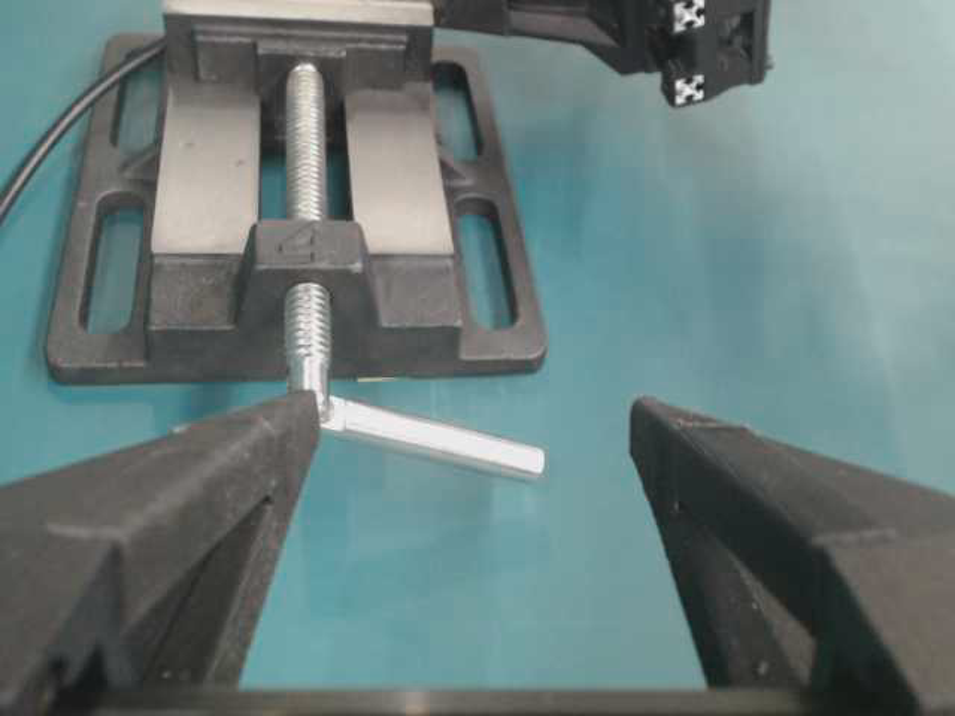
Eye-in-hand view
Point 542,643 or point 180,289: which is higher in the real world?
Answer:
point 180,289
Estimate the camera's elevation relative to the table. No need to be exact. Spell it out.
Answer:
two hundred fifty-four millimetres
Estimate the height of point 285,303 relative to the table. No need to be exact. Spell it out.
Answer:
forty millimetres
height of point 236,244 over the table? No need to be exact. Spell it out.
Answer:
twenty-eight millimetres
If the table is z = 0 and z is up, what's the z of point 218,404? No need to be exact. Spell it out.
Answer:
zero millimetres
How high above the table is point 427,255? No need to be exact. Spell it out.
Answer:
twenty-seven millimetres
